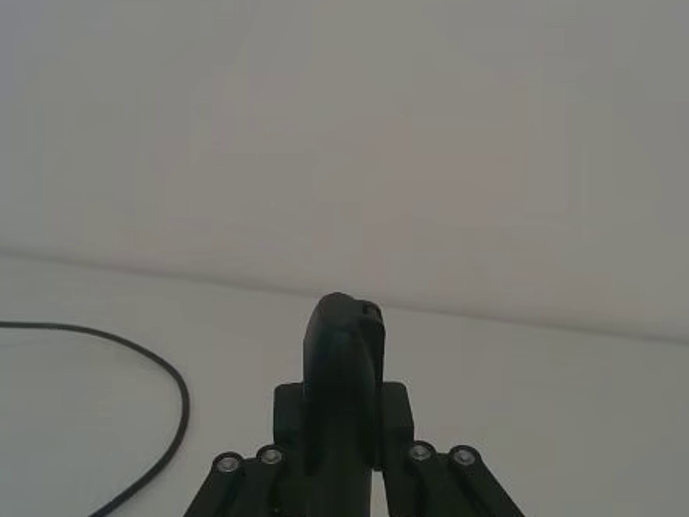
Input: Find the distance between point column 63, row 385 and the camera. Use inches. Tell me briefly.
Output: Roughly 15.6 in.
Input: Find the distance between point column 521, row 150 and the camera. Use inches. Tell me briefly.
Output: Roughly 16.6 in.
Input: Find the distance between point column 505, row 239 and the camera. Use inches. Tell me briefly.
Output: Roughly 17.8 in.
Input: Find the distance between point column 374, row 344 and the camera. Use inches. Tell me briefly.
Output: Roughly 6.1 in.
